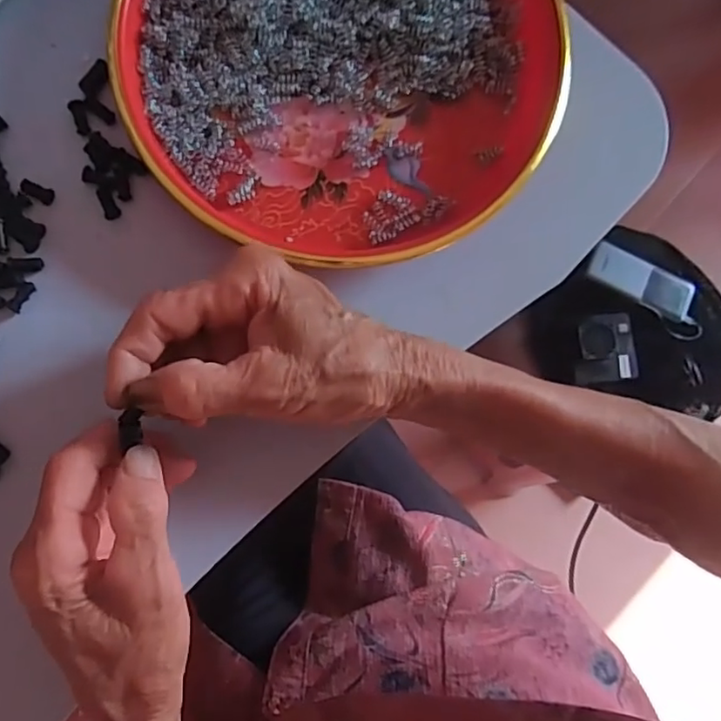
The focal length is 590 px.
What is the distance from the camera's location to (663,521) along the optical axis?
28.7 centimetres

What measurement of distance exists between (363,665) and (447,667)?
0.177 ft

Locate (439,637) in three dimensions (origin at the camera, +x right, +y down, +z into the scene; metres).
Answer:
(0.051, 0.189, 0.407)

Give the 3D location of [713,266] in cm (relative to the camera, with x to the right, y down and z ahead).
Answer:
(79.9, -21.1, 150.0)

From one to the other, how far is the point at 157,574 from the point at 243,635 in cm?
23.5

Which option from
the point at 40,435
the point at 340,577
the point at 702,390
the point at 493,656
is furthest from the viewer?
the point at 702,390

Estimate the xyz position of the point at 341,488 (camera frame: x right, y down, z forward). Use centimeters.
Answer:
(-1.6, 9.5, 43.4)

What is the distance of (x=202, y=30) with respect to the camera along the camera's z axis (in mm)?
300

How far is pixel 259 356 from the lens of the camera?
0.223 metres

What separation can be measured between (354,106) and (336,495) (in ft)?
0.856

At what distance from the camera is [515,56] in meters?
0.324

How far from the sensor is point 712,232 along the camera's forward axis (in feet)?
4.818

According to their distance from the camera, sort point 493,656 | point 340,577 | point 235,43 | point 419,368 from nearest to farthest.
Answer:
1. point 419,368
2. point 235,43
3. point 493,656
4. point 340,577

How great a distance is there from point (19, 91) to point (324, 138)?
6.30 inches

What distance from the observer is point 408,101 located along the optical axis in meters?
0.322

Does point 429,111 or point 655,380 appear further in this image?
point 655,380

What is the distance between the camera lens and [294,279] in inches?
9.30

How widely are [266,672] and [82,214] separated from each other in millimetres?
315

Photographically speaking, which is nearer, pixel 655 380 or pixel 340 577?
pixel 340 577

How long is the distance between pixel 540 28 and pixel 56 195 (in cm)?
26.1

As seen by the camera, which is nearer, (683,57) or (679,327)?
(679,327)

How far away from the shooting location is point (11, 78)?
0.292 m

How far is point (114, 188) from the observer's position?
292mm
